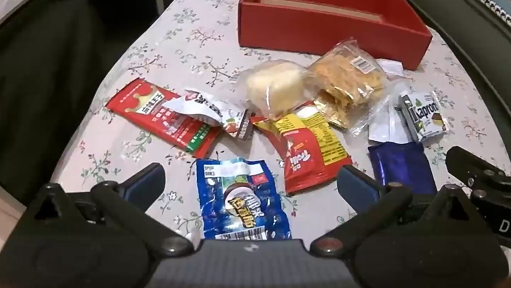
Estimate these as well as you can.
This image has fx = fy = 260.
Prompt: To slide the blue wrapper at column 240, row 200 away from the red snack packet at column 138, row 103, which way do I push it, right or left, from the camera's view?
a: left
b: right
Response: b

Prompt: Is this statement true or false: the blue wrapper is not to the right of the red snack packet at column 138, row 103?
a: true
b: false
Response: b

